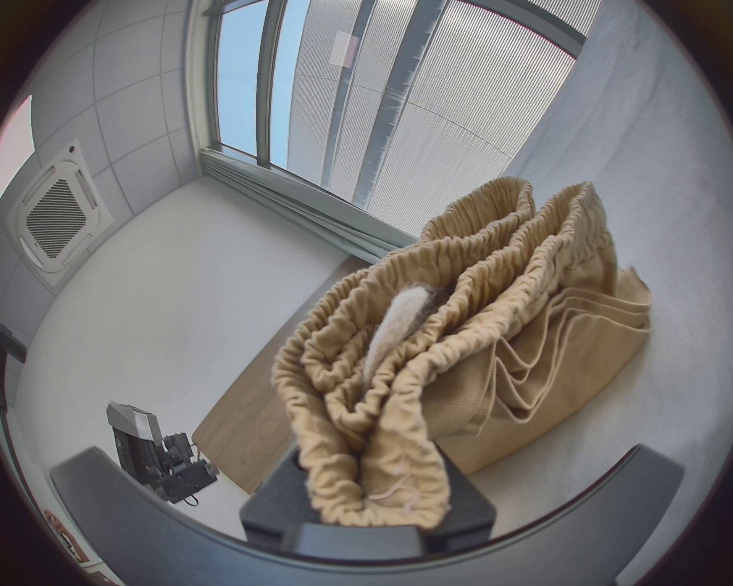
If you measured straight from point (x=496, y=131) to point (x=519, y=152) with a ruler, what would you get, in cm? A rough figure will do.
Roughly 22 cm.
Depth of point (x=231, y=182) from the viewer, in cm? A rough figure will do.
That's 148 cm.
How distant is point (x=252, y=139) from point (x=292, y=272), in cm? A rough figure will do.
Looks like 136 cm.
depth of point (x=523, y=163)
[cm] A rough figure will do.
Estimated at 40 cm.
